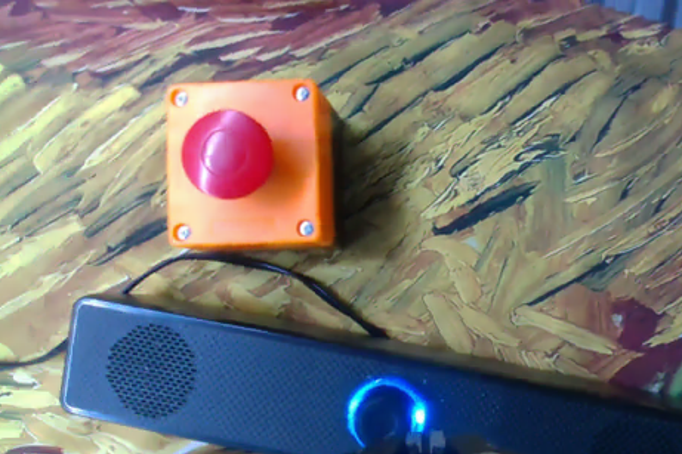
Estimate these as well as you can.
Sliding the speaker over to the red button would move it in the image in this vertical direction: up.
the way the red button has to move sideways to be horizontally centred in the shot: right.
